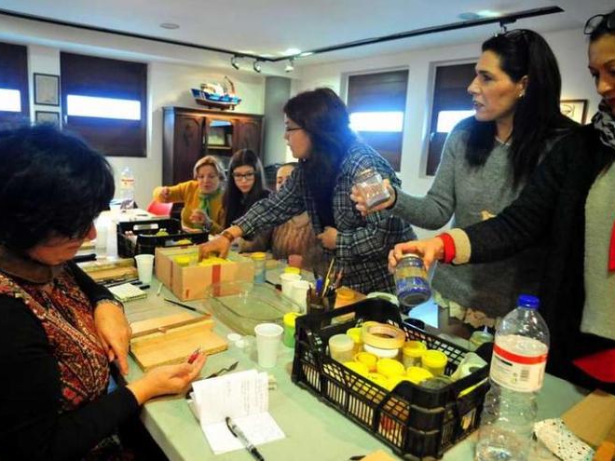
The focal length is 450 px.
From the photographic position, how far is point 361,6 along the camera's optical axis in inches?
139

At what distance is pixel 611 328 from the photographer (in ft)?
3.25

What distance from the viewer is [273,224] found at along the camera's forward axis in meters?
2.19

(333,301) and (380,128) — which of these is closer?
(333,301)

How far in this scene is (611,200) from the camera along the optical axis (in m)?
1.01

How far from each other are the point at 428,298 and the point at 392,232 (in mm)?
857

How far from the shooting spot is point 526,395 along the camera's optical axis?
3.36 feet

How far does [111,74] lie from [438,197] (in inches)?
203

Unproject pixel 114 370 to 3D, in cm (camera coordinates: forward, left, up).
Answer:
(120, 52, -38)

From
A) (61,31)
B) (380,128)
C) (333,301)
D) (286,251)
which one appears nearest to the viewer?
(333,301)

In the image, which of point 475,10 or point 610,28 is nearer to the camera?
point 610,28

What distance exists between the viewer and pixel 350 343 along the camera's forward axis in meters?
1.07

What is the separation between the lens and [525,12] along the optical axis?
3490mm

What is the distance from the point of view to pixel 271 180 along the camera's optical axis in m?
5.35

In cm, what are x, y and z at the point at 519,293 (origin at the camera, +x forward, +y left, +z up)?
(140, -66, -20)

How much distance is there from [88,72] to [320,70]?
9.62 ft

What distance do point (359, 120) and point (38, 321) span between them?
5476mm

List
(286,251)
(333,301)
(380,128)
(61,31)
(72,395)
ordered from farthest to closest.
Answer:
(380,128) → (61,31) → (286,251) → (333,301) → (72,395)

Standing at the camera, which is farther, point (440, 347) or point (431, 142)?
point (431, 142)

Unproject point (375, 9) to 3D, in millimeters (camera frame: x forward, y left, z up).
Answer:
(3607, -543, 1780)

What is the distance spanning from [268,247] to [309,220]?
46 centimetres

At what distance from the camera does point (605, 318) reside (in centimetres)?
100

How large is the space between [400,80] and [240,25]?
2157mm
